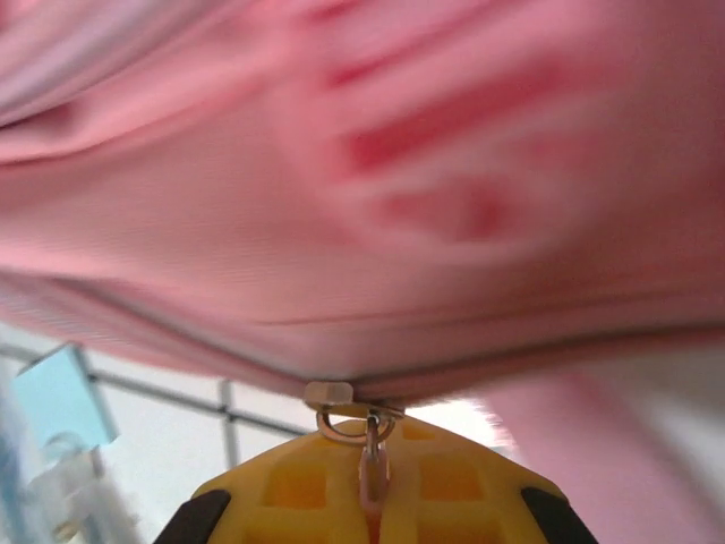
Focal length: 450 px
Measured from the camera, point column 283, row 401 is 6.1 in away.
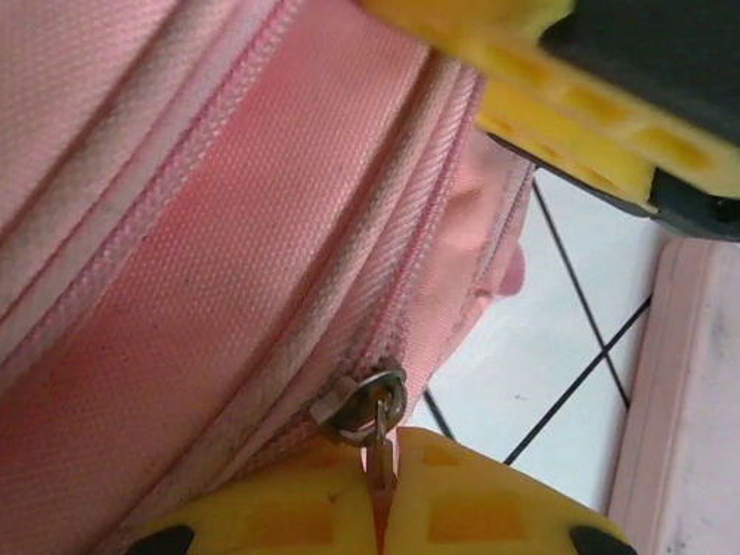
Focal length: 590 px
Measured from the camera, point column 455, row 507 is 2.8 in away.
